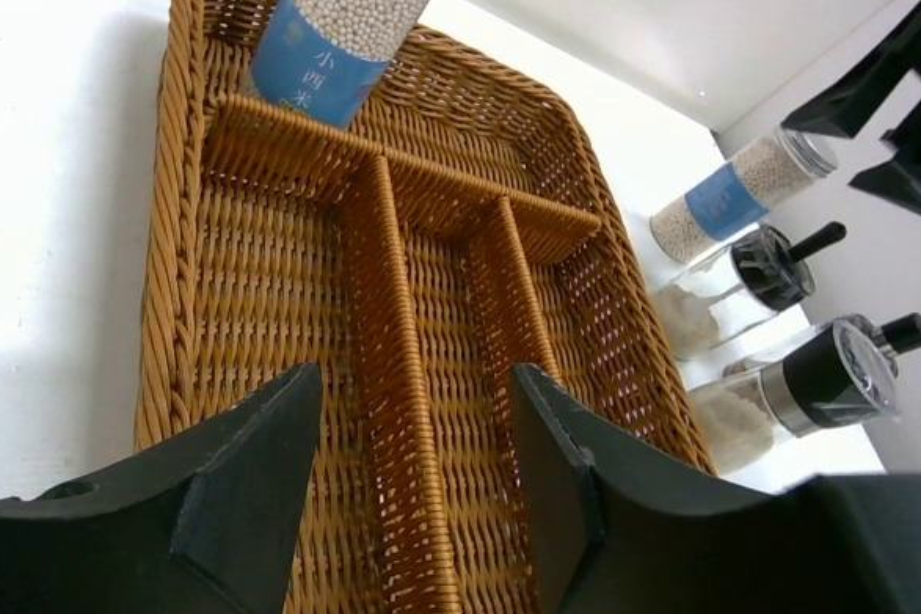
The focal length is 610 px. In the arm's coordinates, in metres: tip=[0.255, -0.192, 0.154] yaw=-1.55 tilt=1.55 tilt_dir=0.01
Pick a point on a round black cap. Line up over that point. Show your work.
Round black cap: pixel (909, 332)
Going straight down, the gripper lands at: (225, 528)
Gap right in the picture ≈ 0.409 m
Gap up in the picture ≈ 0.175 m
Picture right, in the arm's axes = (cos(yaw), sin(yaw)) = (cos(-1.55), sin(-1.55)) = (0.021, -1.000)
Picture up, in the arm's axes = (-sin(yaw), cos(yaw)) = (1.000, 0.021)
Move = gap right × picture right + gap up × picture up = 0.409 × (0.021, -1.000) + 0.175 × (1.000, 0.021) = (0.184, -0.405) m
Target = tip + move = (0.255, -0.192) + (0.184, -0.405) = (0.439, -0.597) m
Distance to move = √(0.184² + (-0.405)²) = 0.445 m
Lined up already (within 0.02 m)? 0.445 ≥ 0.02, so no
